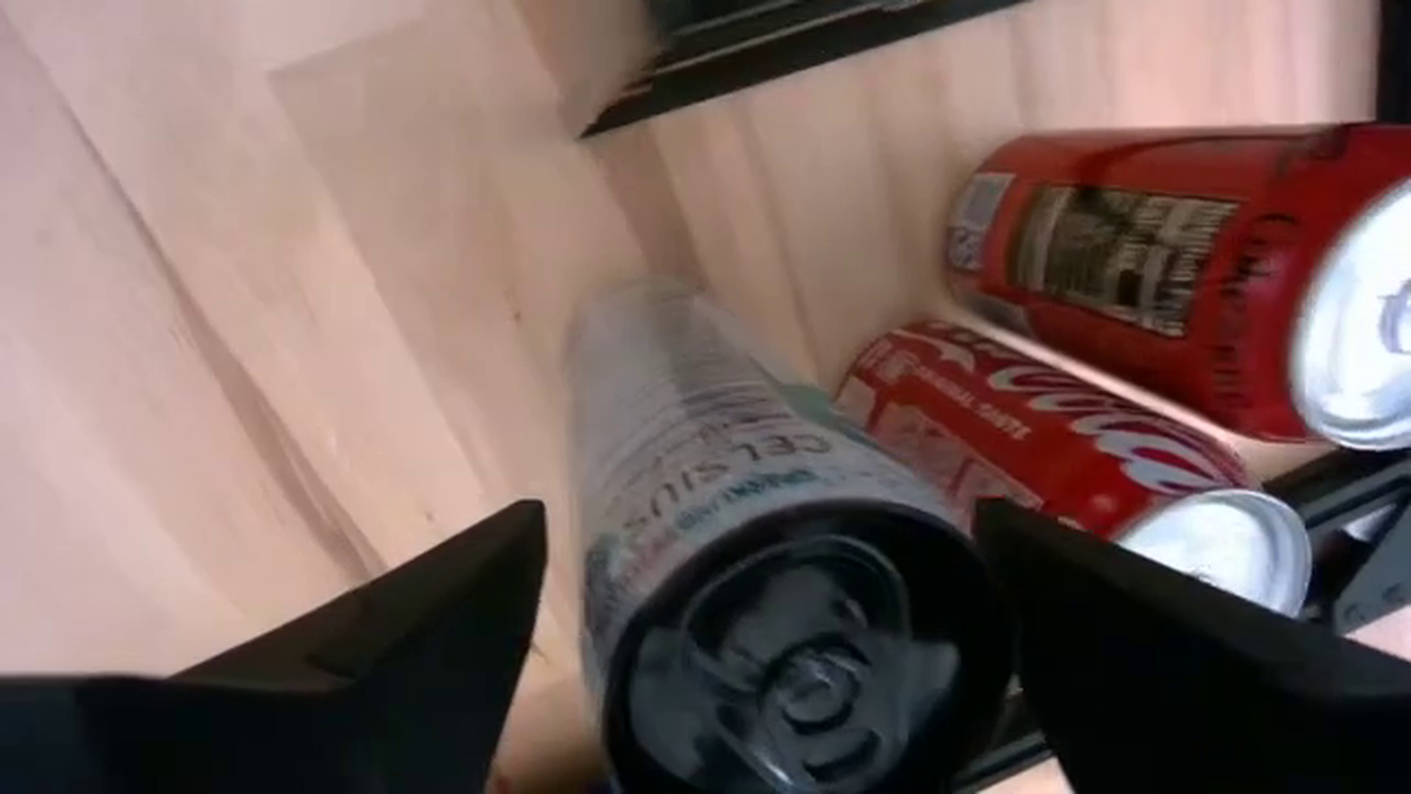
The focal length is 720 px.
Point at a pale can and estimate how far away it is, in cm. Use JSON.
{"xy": [750, 550], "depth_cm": 8.4}
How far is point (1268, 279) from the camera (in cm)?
13.2
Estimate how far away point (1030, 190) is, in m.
0.20
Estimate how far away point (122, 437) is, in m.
0.21
